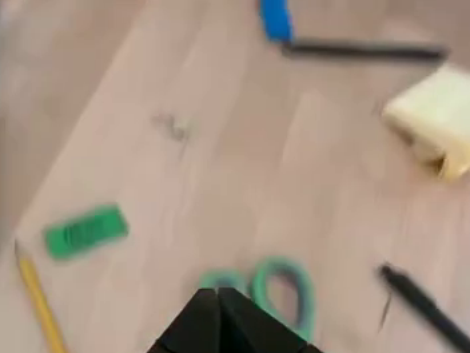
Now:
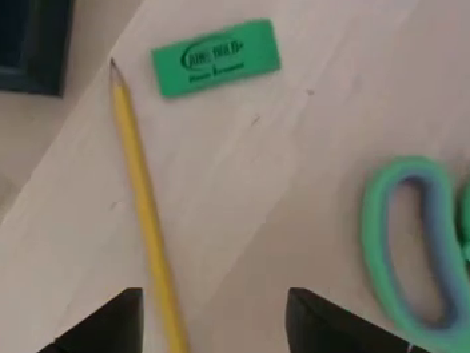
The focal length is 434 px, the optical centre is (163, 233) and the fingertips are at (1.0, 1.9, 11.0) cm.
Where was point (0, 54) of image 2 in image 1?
out of view
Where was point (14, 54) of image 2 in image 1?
out of view
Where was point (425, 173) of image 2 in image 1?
[228, 274]
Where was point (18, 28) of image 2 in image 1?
out of view
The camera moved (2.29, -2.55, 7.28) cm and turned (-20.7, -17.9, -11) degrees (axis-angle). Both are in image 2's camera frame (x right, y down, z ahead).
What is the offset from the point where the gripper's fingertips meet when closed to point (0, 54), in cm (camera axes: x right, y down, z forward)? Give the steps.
Same point in image 1: out of view, so can't triangulate
Depth by eye ≈ 17.1 cm
Right of the camera = (x − centre x) × depth / focal length = (0 − 163) × 17.1 / 434 = -6.4 cm
Down from the camera = (y − centre y) × depth / focal length = (54 − 233) × 17.1 / 434 = -7.1 cm
From the fingertips = (right, down, depth) − fingertips = (-6.4, -7.1, 17.1) − (1.0, 1.9, 11.0) = (-7.4, -9.0, 6.1) cm
Between the fingers? no
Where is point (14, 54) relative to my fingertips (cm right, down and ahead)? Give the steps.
Same point in image 1: out of view, so can't triangulate
Depth by eye ≈ 17.0 cm
Right of the camera = (x − centre x) × depth / focal length = (14 − 163) × 17.0 / 434 = -5.8 cm
Down from the camera = (y − centre y) × depth / focal length = (54 − 233) × 17.0 / 434 = -7.0 cm
From the fingertips = (right, down, depth) − fingertips = (-5.8, -7.0, 17.0) − (1.0, 1.9, 11.0) = (-6.8, -8.9, 6.0) cm
Between the fingers? no
